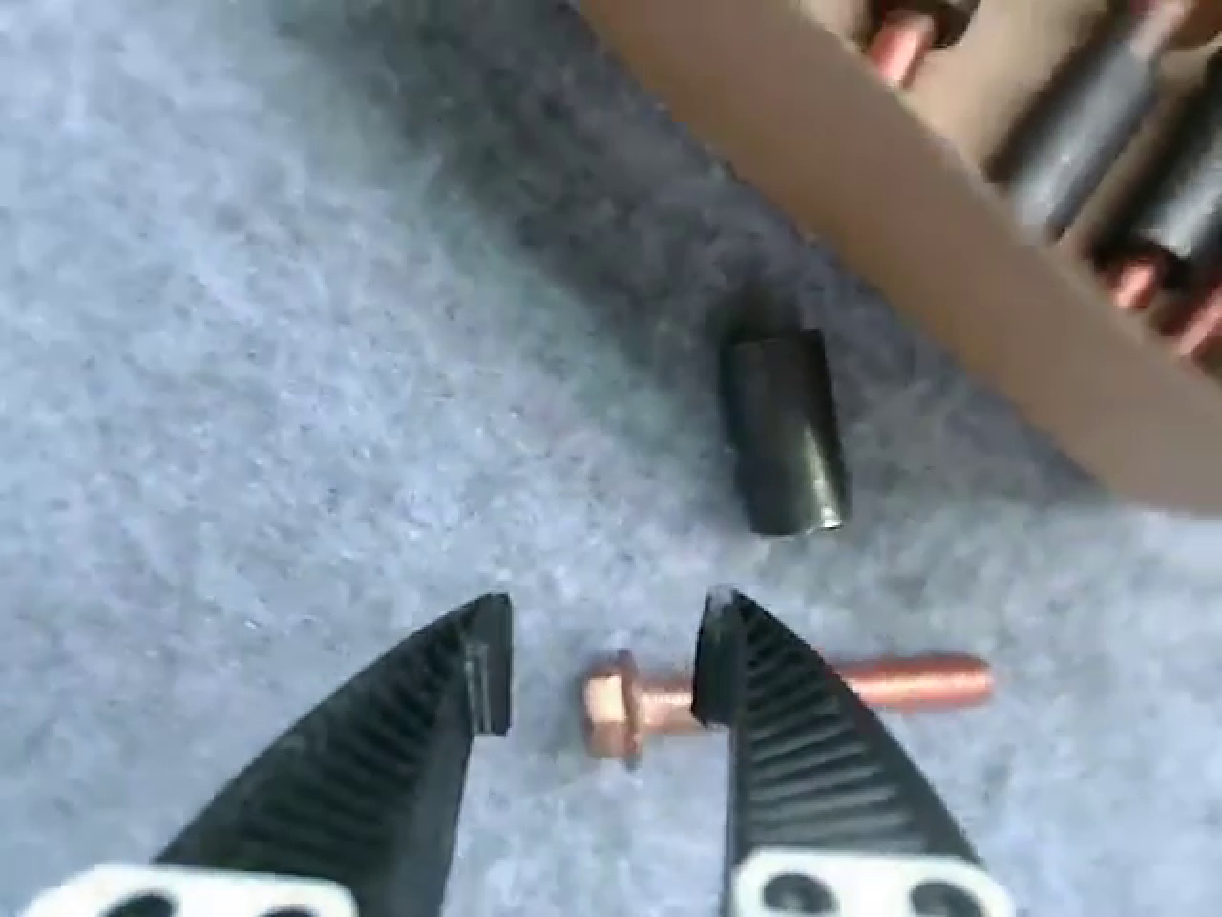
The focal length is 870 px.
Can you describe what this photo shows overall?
Two black gripper fingers reach over a mottled grey-blue surface where a copper-coloured bolt and a dark cylinder are lying. At the upper right is a tan container holding more dark cylinders and copper-coloured rods.
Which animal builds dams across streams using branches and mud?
The beaver
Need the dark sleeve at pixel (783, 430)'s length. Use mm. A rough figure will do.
35 mm
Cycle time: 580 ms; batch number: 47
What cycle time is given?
The cycle time is 580 ms.
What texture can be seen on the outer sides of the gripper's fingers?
They have a row of parallel ridges.
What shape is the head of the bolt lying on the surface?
Hexagonal with a flange
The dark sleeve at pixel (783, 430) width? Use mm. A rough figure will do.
19 mm
